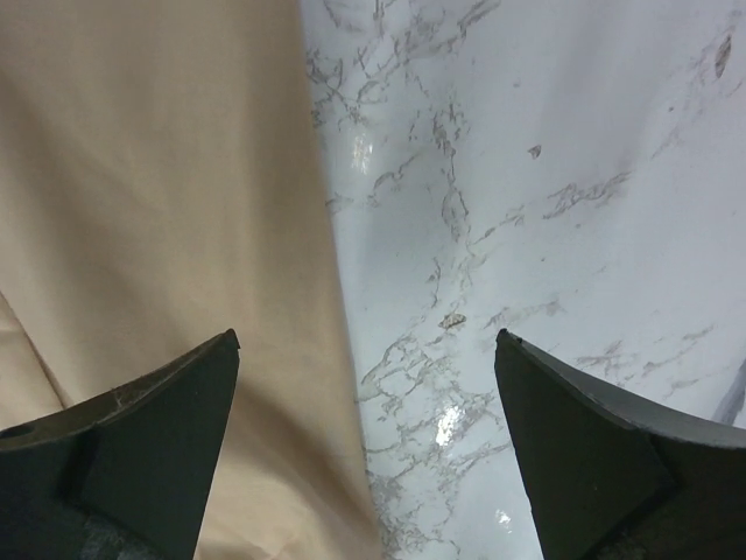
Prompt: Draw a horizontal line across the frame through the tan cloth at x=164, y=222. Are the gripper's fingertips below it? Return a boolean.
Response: True

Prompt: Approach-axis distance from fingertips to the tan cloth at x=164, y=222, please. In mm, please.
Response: 49

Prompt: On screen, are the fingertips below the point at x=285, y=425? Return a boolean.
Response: False

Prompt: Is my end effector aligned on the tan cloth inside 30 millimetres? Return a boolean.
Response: False

